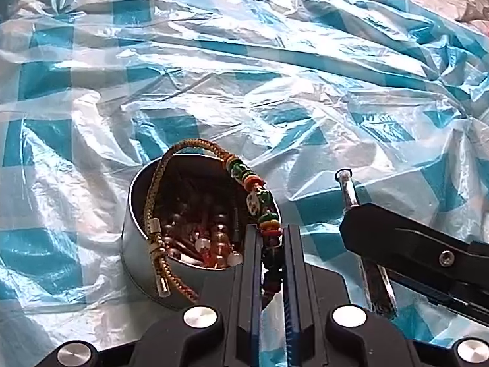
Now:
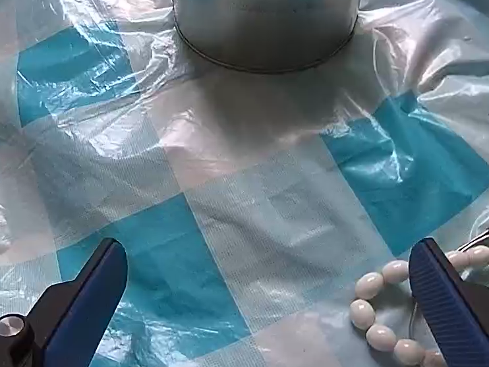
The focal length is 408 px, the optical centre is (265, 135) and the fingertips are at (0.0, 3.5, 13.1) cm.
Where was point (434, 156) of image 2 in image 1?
out of view
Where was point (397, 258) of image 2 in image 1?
out of view
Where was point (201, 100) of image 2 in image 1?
[130, 323]
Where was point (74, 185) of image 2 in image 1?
[31, 359]
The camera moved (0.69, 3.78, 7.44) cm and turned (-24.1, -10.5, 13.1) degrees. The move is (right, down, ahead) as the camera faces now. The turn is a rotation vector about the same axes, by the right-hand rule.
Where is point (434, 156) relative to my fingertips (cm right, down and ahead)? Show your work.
In image 1: out of view, so can't triangulate
Depth by eye ≈ 15.1 cm
Right of the camera ≈ 6.7 cm
Down from the camera ≈ 0.8 cm
From the fingertips = (right, down, depth) − fingertips = (6.7, 0.8, 15.1) − (0.0, 3.5, 13.1) = (6.7, -2.7, 2.0) cm
Between the fingers? no
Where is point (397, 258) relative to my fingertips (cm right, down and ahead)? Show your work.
In image 1: out of view, so can't triangulate
Depth by eye ≈ 13.1 cm
Right of the camera ≈ 4.6 cm
Down from the camera ≈ 4.3 cm
From the fingertips = (right, down, depth) − fingertips = (4.6, 4.3, 13.1) − (0.0, 3.5, 13.1) = (4.6, 0.8, 0.0) cm
Between the fingers? maybe
